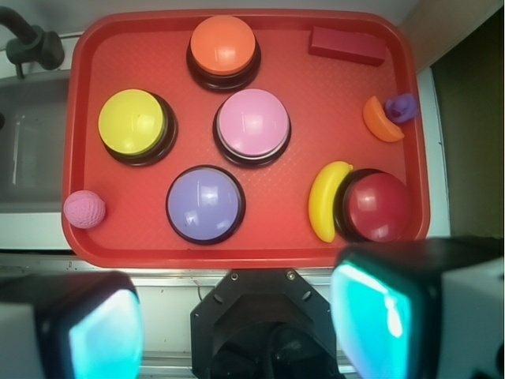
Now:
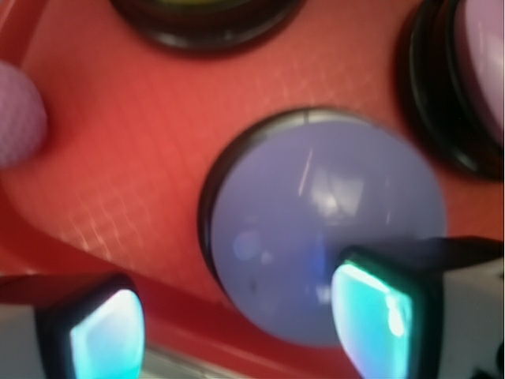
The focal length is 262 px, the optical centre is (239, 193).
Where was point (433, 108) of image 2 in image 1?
[227, 153]
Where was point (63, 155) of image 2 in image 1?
[112, 216]
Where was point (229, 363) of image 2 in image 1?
[197, 264]
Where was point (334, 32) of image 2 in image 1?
[191, 139]
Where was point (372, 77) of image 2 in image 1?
[209, 149]
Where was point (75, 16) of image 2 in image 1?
[99, 166]
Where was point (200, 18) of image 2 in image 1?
[145, 156]
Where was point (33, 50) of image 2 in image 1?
[86, 183]
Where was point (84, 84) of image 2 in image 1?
[112, 189]
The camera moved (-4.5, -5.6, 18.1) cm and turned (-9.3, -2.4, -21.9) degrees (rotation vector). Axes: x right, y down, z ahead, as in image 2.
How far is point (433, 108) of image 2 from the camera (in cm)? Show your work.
In image 1: (227, 153)
Lens distortion: too large to triangulate
Estimated depth ≈ 8.8 cm
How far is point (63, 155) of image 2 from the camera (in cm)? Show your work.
In image 1: (112, 216)
Lens distortion: too large to triangulate
Estimated depth ≈ 10.8 cm
